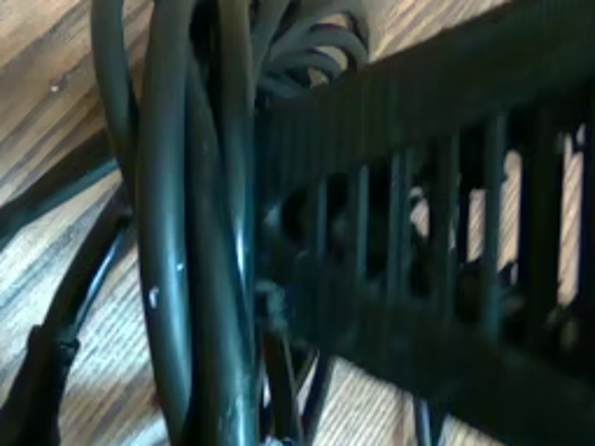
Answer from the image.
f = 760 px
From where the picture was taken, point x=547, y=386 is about 2.7 inches away.
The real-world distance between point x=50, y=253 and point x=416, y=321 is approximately 3.3 inches.
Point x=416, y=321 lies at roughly 3.1 inches from the camera.
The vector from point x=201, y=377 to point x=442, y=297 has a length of 1.0 inches.
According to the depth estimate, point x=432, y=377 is 3.0 inches from the camera.
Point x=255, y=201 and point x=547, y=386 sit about 1.5 inches from each other.
